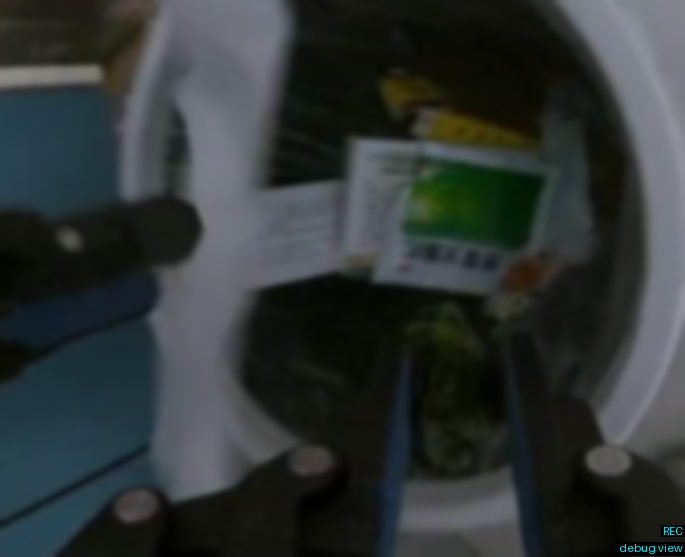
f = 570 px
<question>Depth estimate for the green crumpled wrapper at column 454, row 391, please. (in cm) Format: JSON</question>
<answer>{"answer_cm": 11.4}</answer>
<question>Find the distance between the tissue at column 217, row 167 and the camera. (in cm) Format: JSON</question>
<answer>{"answer_cm": 15.6}</answer>
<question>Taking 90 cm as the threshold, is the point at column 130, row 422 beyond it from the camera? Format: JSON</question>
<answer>{"answer": false}</answer>
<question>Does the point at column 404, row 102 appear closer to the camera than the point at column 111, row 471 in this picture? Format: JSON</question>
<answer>{"answer": true}</answer>
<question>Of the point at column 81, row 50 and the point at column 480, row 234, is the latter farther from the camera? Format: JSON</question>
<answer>{"answer": false}</answer>
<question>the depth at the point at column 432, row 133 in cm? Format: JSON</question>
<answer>{"answer_cm": 21.8}</answer>
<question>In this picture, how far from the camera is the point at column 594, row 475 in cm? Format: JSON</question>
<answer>{"answer_cm": 6.8}</answer>
